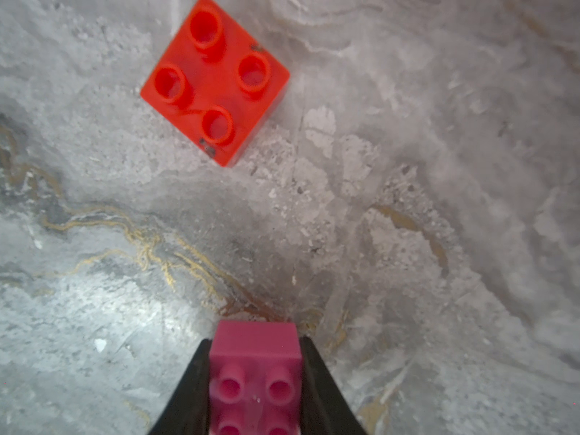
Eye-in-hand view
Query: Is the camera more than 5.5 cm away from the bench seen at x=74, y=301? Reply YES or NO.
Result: YES
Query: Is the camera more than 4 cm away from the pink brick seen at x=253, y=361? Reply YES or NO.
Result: YES
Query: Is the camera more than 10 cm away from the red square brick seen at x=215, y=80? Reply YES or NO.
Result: NO
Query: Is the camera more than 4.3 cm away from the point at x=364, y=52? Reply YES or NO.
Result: YES
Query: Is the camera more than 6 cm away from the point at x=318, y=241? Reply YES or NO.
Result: YES
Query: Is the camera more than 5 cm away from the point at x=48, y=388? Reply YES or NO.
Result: YES
